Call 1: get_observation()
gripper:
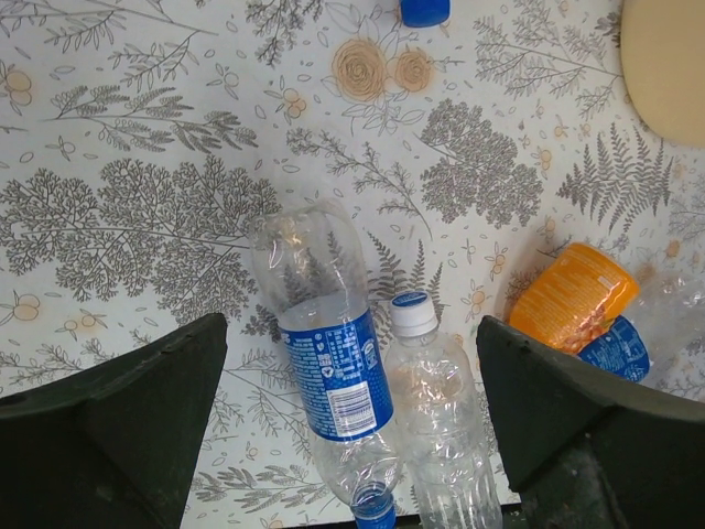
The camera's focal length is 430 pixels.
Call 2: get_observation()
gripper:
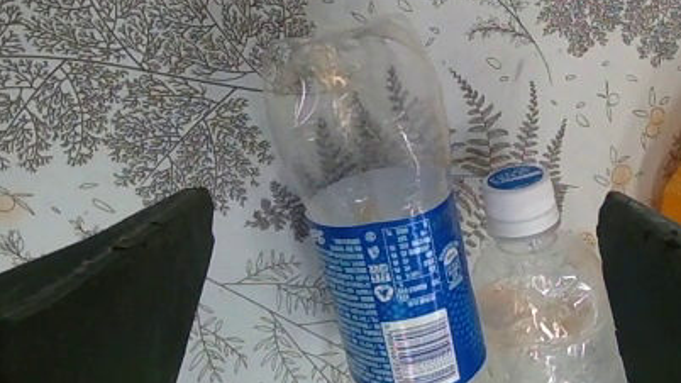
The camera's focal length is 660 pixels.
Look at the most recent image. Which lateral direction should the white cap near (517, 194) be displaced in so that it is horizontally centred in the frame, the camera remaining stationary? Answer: Left.
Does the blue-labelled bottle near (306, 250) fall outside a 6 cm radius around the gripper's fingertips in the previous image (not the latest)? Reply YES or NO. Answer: YES.
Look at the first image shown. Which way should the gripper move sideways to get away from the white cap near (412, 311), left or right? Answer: Left.
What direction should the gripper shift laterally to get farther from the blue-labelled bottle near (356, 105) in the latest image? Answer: Right.
